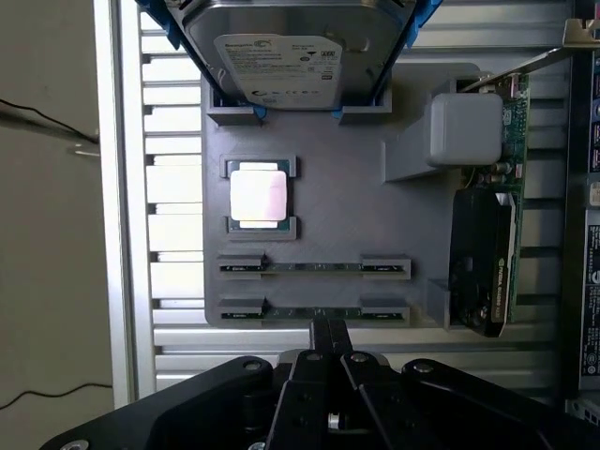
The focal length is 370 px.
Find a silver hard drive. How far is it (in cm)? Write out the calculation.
Location: (281, 56)
Opposite edges: (196, 54), (397, 54)
Span in pixels = 397 − 196 = 201 px
Physical span ≈ 10.1 cm
Distance = focal length × physical span / span in pixels = 370 × 10.1 / 201 = 18.6 cm
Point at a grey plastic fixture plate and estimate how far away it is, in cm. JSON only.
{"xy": [328, 202], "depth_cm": 29.1}
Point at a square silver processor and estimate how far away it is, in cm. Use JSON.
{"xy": [258, 196], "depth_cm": 27.8}
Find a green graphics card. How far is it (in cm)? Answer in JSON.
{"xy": [487, 272], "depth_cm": 22.6}
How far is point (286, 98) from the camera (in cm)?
25.3
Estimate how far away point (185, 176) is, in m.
0.299
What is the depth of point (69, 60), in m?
1.127
